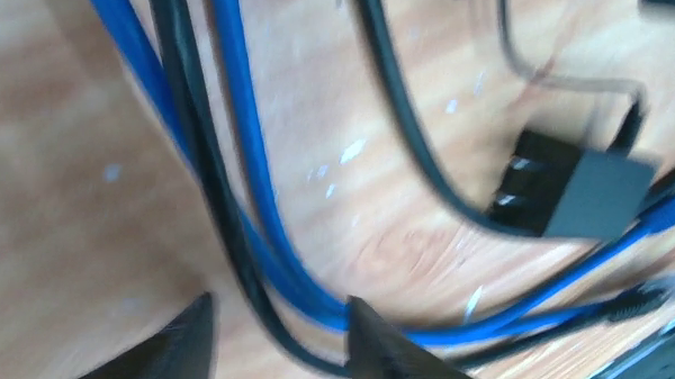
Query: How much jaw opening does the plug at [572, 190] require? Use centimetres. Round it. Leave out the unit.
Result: 3
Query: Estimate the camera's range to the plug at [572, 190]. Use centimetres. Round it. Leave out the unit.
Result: 16
